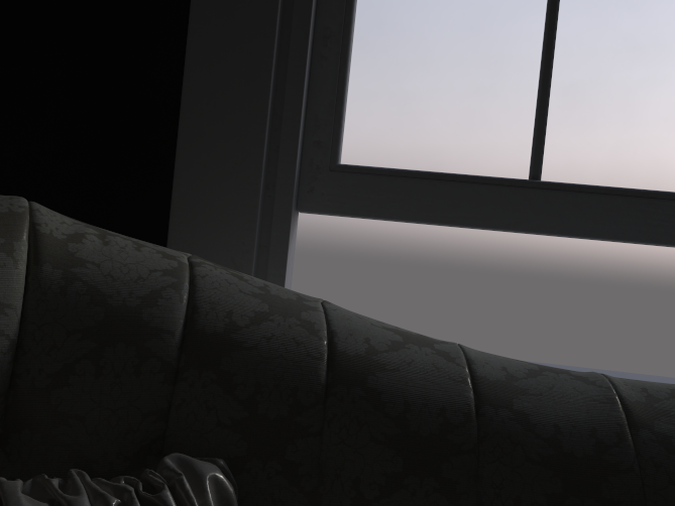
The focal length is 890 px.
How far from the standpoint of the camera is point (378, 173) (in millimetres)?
1812

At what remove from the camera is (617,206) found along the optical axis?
5.80 ft

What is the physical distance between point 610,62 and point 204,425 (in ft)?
3.71

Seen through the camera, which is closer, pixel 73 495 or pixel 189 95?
pixel 73 495

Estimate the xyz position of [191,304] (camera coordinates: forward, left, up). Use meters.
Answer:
(1.24, 0.20, -0.07)

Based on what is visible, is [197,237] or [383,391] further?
[197,237]

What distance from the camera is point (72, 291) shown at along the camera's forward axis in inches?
46.1

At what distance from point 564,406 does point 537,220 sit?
608 millimetres

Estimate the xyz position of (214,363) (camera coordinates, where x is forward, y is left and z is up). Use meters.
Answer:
(1.19, 0.16, -0.15)

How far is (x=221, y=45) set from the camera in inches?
69.2

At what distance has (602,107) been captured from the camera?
1802 mm

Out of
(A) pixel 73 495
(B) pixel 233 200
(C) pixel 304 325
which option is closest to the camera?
(A) pixel 73 495

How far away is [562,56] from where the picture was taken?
5.94 ft

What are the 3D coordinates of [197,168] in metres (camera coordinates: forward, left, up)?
(1.76, 0.28, 0.17)

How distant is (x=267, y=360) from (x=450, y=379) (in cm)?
26

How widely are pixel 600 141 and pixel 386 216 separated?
443 millimetres

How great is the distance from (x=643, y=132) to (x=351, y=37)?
23.8 inches

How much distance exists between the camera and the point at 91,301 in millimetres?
1173

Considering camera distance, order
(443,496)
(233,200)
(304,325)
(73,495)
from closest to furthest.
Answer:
(73,495), (443,496), (304,325), (233,200)

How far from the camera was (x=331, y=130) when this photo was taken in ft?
5.97

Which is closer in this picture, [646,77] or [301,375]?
[301,375]

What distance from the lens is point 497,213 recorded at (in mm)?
1788

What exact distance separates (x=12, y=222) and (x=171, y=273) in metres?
0.23
